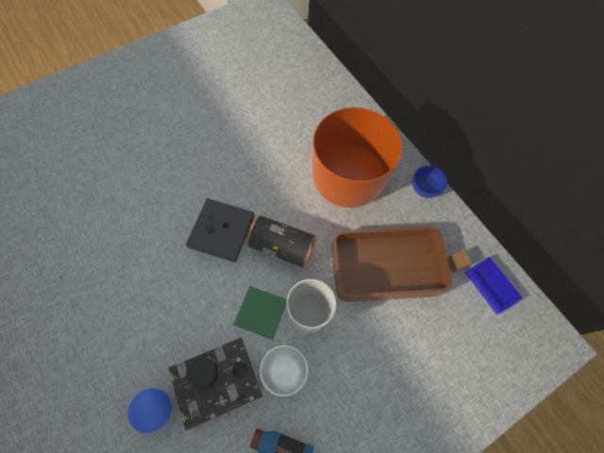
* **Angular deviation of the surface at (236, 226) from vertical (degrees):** 90
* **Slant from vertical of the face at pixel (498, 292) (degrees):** 89
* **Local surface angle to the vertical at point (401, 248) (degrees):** 90
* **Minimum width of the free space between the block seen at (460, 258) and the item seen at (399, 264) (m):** 0.012
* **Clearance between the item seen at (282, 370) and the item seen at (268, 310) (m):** 0.020
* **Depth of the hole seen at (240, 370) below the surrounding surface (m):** 0.022
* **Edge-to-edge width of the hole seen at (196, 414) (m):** 0.013
